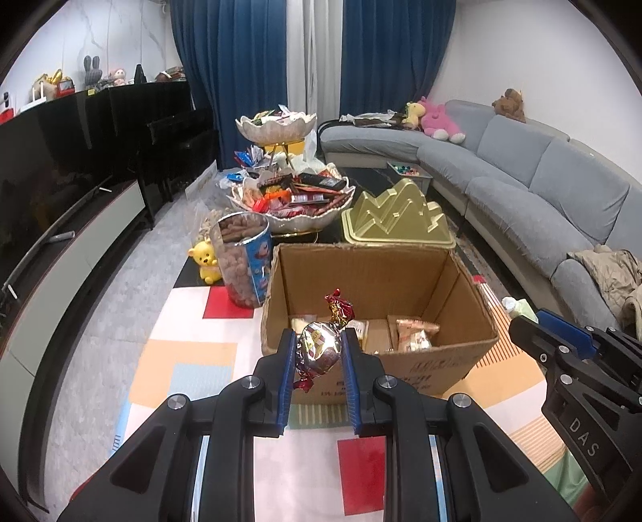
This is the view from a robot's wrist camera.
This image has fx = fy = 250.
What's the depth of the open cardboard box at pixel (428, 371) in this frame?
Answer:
22.2 centimeters
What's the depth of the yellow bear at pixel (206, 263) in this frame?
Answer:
44.0 centimeters
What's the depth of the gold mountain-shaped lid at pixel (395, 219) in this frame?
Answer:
38.7 centimeters
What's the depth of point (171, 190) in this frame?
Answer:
185.8 centimeters
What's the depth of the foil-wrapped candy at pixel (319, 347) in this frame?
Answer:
11.2 centimeters
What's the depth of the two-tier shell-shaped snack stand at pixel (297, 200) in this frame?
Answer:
48.2 centimeters
